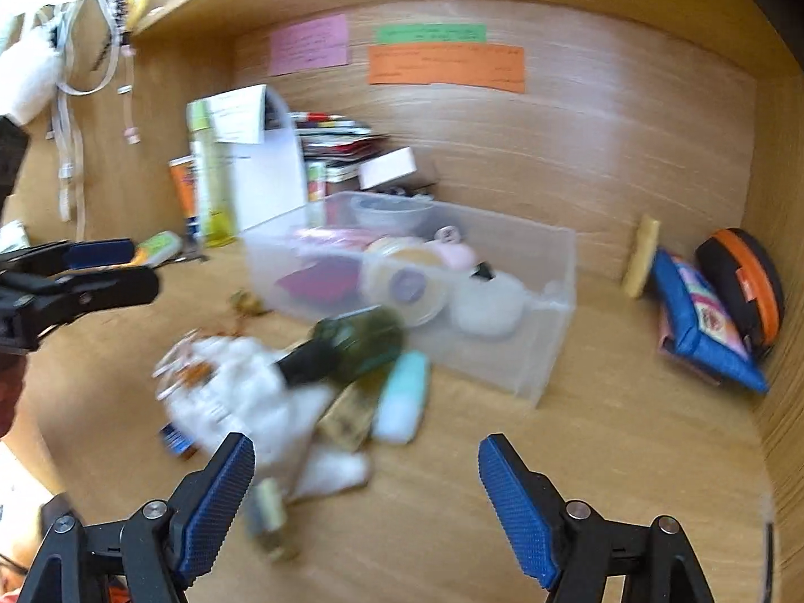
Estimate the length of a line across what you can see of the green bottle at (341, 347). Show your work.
Real span ~ 3.9 cm
Endpoints: (327, 317), (356, 378)
Span in pixels = sqrt((356 - 327)**2 + (378 - 317)**2) = 68 px
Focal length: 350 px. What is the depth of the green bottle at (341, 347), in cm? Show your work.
Distance from the camera = focal length * real span / span in pixels = 350 * 3.9 / 68 = 20.1 cm
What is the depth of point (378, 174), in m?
0.381
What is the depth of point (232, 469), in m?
0.088
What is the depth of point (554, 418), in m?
0.199
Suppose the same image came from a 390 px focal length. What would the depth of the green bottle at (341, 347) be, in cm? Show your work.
Distance from the camera = focal length * real span / span in pixels = 390 * 3.9 / 68 = 22.4 cm
